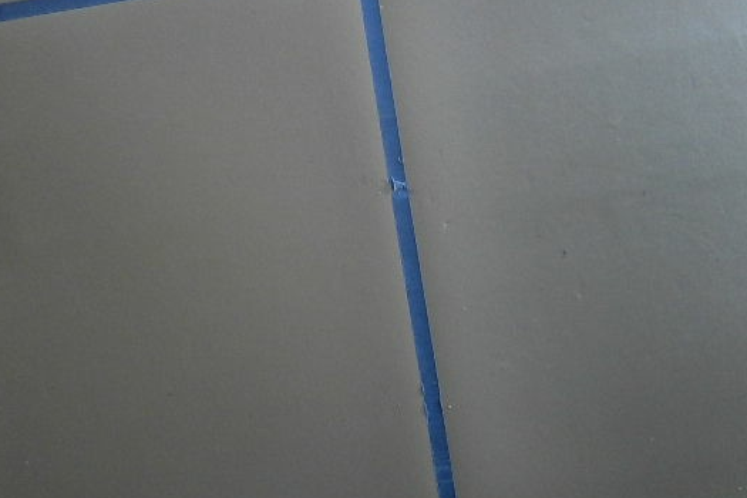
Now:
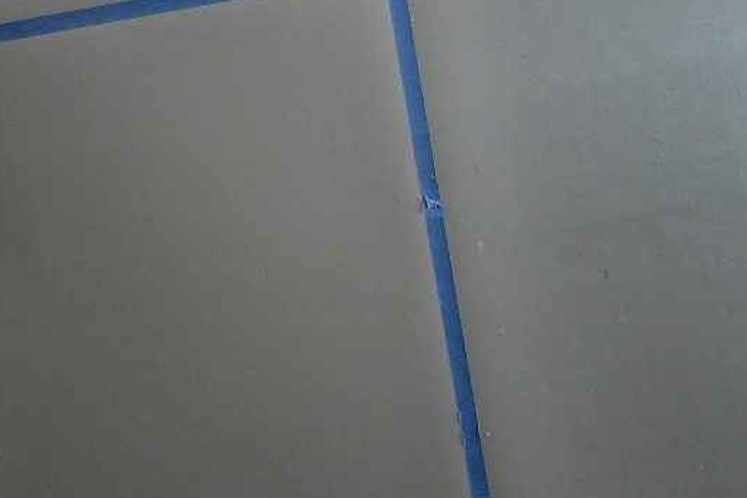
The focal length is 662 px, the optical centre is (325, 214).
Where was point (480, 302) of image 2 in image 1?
[443, 279]
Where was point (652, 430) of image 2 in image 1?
[606, 403]
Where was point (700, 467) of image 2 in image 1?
[652, 439]
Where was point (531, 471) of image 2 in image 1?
[490, 442]
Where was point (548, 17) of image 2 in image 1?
[511, 7]
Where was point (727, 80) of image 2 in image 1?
[682, 69]
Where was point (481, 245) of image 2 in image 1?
[445, 225]
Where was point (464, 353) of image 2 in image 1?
[427, 328]
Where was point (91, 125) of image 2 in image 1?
[71, 106]
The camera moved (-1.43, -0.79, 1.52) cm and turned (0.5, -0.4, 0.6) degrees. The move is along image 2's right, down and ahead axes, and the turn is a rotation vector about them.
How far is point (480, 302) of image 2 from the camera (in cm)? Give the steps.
Match in image 1: (443, 279)
Lens distortion: small
Without the rotation = (443, 279) rotated by (-0.5, 0.4, -0.6) degrees = (449, 284)
Parallax in x = 449 - 480 = -31 px
Pixels from centre = 449 - 325 = 124 px
Depth = (focal length * move right - pixels from centre * move ahead) / parallax = (662 * (-1.43) - 124 * 1.52) / (-31) = (-946.66 - 188.48) / (-31) = -1135.14 / (-31) = 36.6 cm
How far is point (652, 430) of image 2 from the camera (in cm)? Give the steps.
Match in image 1: (606, 403)
Lens distortion: small
Without the rotation = (606, 403) rotated by (-0.5, 0.4, -0.6) degrees = (614, 407)
Parallax in x = 614 - 652 = -38 px
Pixels from centre = 614 - 325 = 289 px
Depth = (focal length * move right - pixels from centre * move ahead) / parallax = (662 * (-1.43) - 289 * 1.52) / (-38) = (-946.66 - 439.28) / (-38) = -1385.94 / (-38) = 36.5 cm
